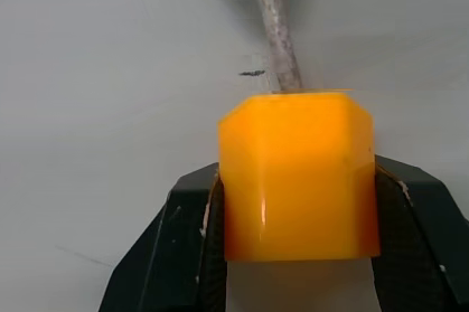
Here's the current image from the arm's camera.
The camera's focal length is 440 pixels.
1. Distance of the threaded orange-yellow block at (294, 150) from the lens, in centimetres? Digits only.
7.8
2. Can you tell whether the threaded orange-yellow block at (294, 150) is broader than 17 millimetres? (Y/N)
Y
